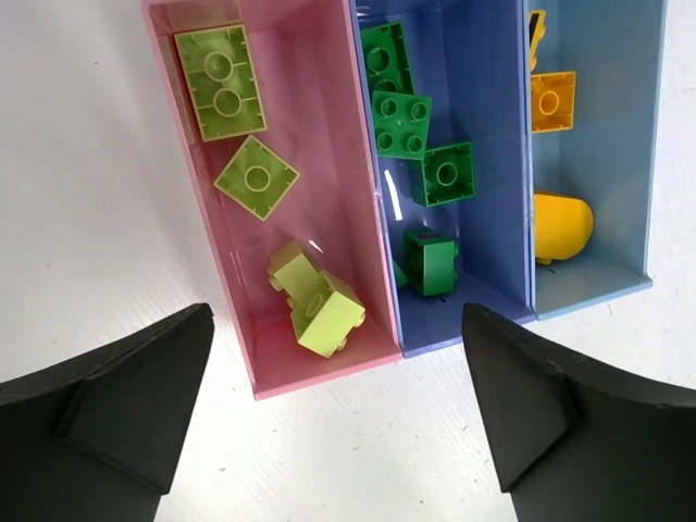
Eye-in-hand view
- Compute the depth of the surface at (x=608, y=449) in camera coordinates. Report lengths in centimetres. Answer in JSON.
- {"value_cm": 6.6}
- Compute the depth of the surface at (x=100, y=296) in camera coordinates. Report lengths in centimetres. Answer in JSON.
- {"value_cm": 23.8}
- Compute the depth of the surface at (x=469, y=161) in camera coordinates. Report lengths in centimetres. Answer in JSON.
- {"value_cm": 24.0}
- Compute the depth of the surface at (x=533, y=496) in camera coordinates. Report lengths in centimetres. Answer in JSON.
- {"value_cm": 9.4}
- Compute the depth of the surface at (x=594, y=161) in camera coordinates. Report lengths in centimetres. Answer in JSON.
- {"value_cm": 25.0}
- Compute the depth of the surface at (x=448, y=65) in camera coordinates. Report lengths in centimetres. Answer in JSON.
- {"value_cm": 23.9}
